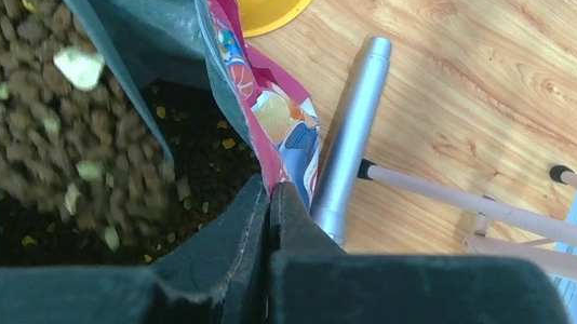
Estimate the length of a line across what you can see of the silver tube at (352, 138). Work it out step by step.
Physical size ≈ 3.3 cm
Opposite edges: (333, 134), (366, 142)
Size in pixels = sqrt((366 - 333)^2 + (142 - 134)^2) = 34 px
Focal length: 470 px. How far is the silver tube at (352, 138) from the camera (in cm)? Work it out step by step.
Depth = focal length * physical size / size in pixels = 470 * 3.3 / 34 = 45.6 cm
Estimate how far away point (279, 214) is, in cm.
11.1
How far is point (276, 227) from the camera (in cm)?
10.3
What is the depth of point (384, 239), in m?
0.472
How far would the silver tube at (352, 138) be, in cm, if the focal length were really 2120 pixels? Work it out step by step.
Depth = focal length * physical size / size in pixels = 2120 * 3.3 / 34 = 205.8 cm
